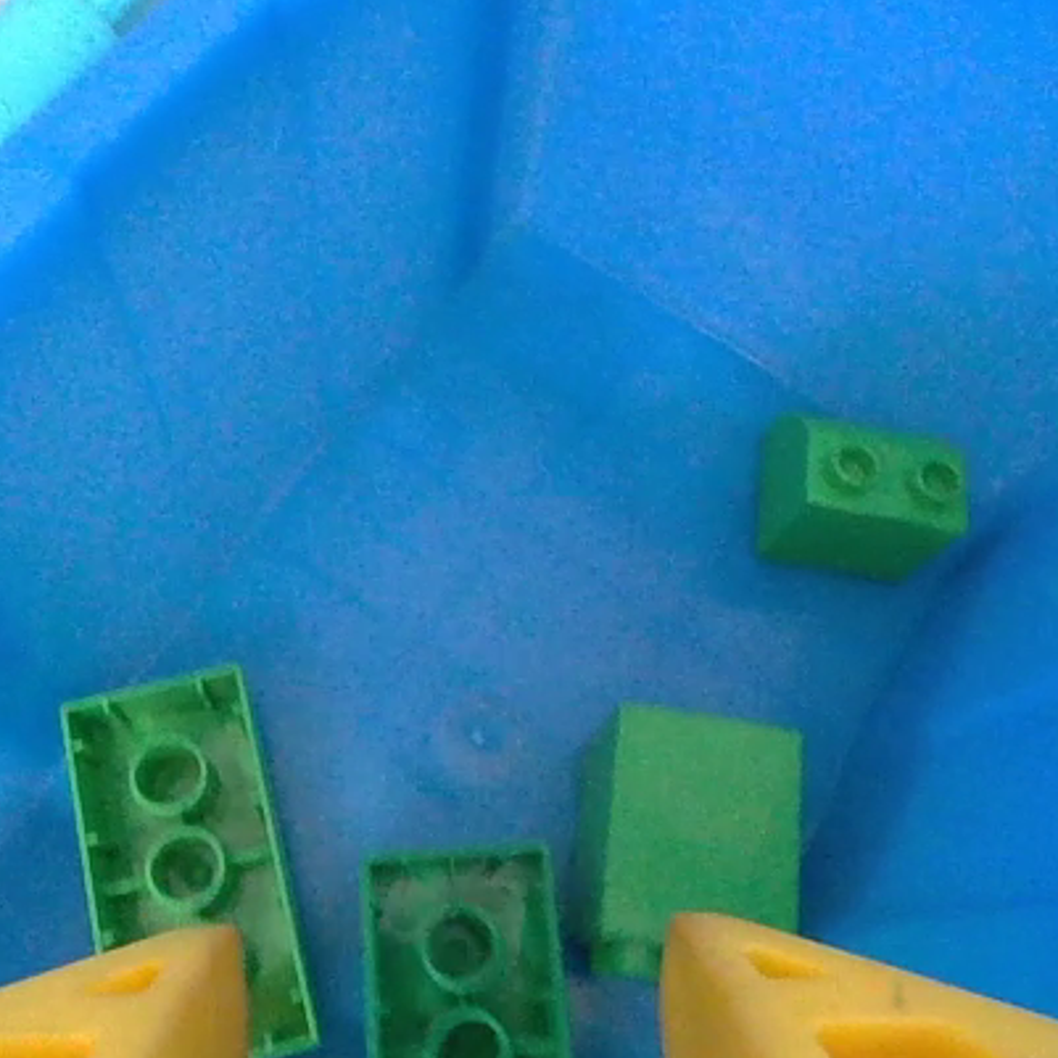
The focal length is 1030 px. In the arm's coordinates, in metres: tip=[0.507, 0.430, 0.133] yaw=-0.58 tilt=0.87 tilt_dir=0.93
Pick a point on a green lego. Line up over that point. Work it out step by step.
Green lego: at (465, 1043)
Where the gripper would land: (422, 1004)
Offset right in the image ≈ 0.007 m
Offset up in the image ≈ -0.006 m
Image right, in the arm's axes = (cos(yaw), sin(yaw)) = (cos(-0.58), sin(-0.58)) = (0.836, -0.548)
Image up, in the arm's axes = (-sin(yaw), cos(yaw)) = (0.548, 0.836)
Move = offset right × image right + offset up × image up = 0.007 × (0.836, -0.548) + (-0.006) × (0.548, 0.836) = (0.003, -0.009) m
Goal = tip + move = (0.507, 0.430) + (0.003, -0.009) = (0.510, 0.421) m
Distance to move = √(0.003² + (-0.009)²) = 0.009 m
Already lined up (within 0.02 m)? 0.009 < 0.02, so yes
